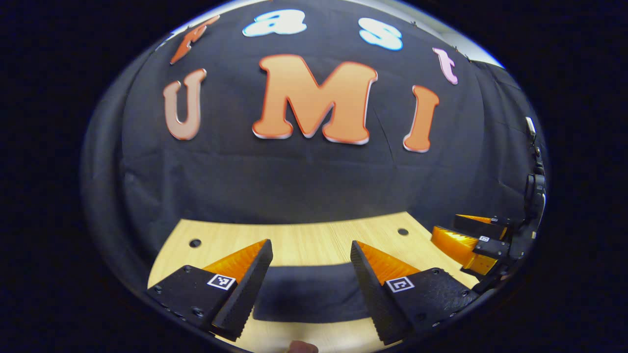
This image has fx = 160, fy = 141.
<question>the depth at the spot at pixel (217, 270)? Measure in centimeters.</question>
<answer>7.9 centimeters</answer>
